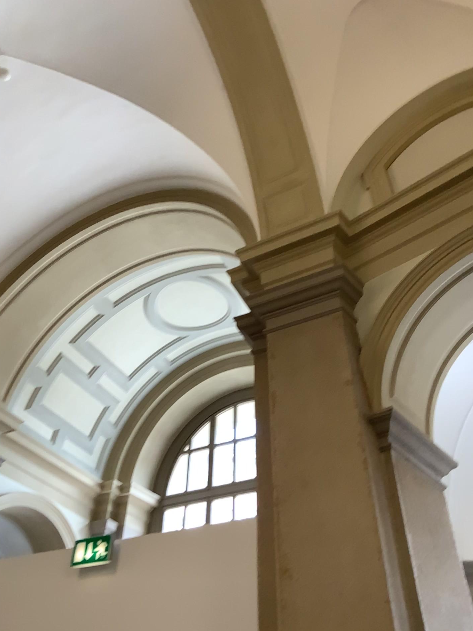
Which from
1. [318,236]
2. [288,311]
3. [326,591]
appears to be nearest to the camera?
[326,591]

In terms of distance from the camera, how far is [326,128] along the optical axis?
4378mm

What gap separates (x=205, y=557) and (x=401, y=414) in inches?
69.5

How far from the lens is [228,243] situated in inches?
188

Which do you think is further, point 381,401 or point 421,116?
point 421,116

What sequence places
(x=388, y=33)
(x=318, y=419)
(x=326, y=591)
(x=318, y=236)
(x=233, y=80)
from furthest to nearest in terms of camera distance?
1. (x=233, y=80)
2. (x=388, y=33)
3. (x=318, y=236)
4. (x=318, y=419)
5. (x=326, y=591)

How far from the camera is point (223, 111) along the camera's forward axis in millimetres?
4670

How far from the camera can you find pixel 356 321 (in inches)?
138

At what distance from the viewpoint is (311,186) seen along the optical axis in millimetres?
4267

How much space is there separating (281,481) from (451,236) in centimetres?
186

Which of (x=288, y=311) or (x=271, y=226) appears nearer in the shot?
(x=288, y=311)

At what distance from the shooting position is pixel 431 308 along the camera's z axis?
3472mm

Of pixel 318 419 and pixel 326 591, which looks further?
pixel 318 419

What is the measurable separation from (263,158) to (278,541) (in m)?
3.08

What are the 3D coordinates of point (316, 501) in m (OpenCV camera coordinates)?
(0.41, 0.97, 2.78)

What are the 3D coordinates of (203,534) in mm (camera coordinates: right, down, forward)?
(-249, 1649, 4033)

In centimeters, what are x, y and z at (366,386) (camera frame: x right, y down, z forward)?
(78, 43, 320)

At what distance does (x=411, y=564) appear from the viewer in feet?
8.65

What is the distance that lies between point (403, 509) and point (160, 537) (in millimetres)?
2143

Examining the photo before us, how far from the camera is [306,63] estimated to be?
4363 mm

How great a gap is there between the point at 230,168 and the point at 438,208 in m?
1.91

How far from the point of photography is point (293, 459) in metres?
2.99

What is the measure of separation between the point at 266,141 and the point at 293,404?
2416 mm
